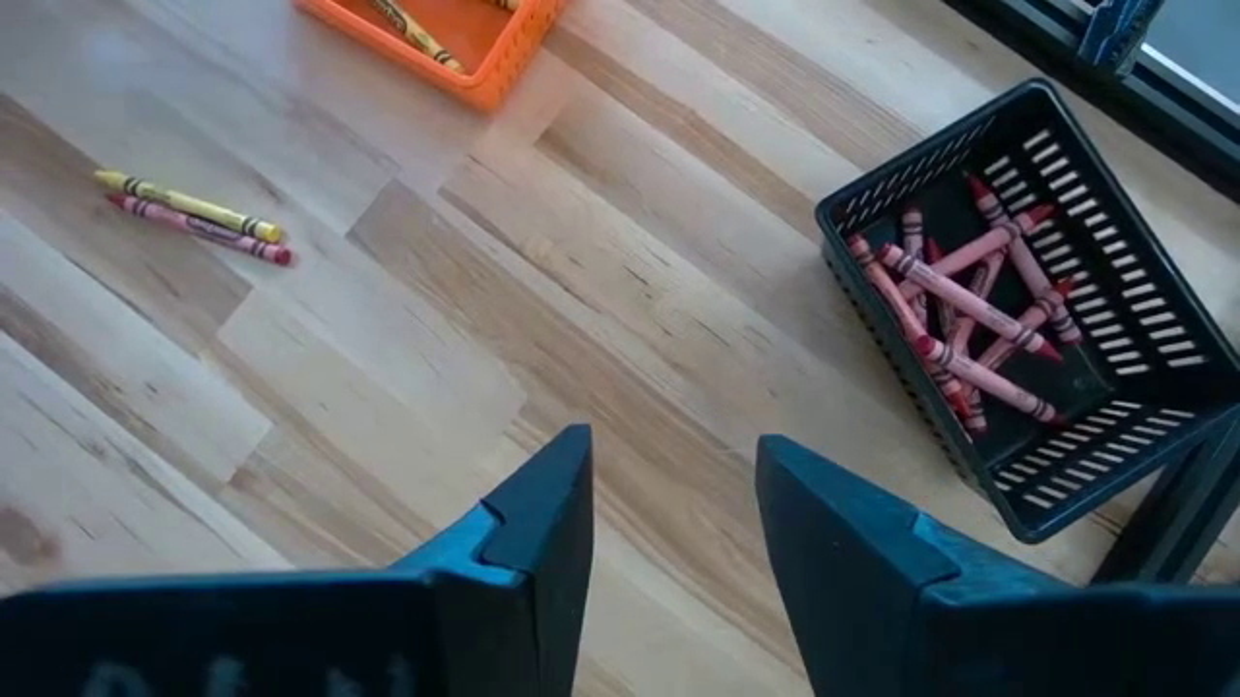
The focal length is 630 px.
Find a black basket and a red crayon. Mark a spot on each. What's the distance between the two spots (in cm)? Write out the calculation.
Black basket: pixel (1144, 386), depth ≈ 27.6 cm
Red crayon: pixel (992, 318), depth ≈ 27.0 cm
Gap across the image ≈ 7.7 cm
Depth gap = 27.6 − 27.0 = 0.6 cm
Straight-line distance = √(gap across the image² + depth gap²) = √(7.7² + 0.6²) = 7.7 cm
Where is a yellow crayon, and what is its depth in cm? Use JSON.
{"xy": [113, 181], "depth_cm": 29.8}
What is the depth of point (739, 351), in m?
0.296
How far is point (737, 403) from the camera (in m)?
0.294
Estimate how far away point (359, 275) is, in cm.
29.8
